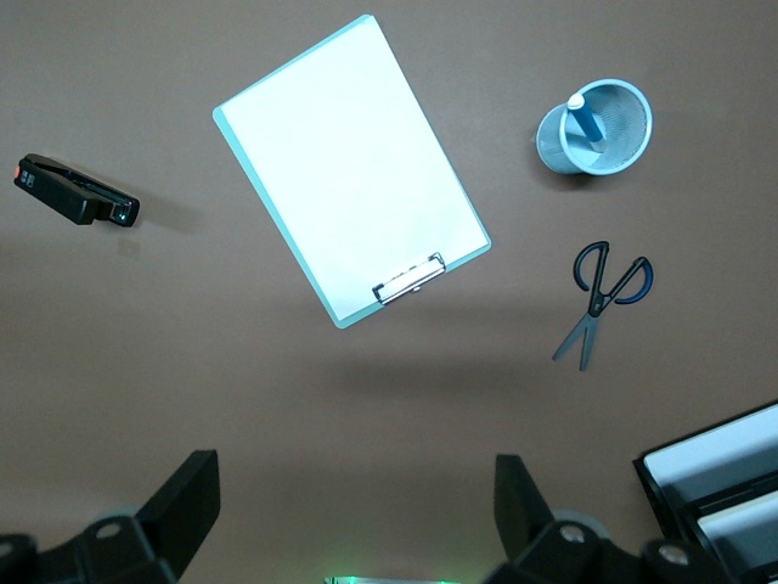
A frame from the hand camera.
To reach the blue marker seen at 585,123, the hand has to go right.
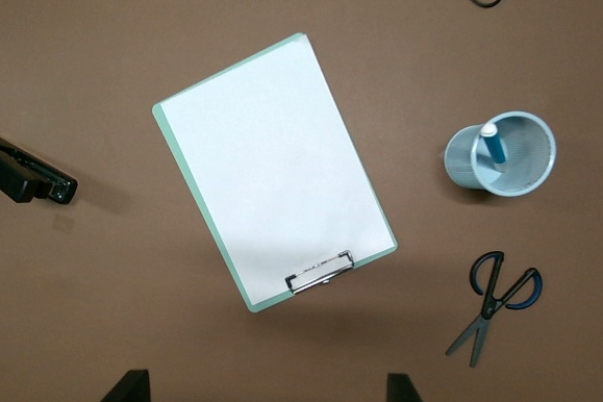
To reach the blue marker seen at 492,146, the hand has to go right.
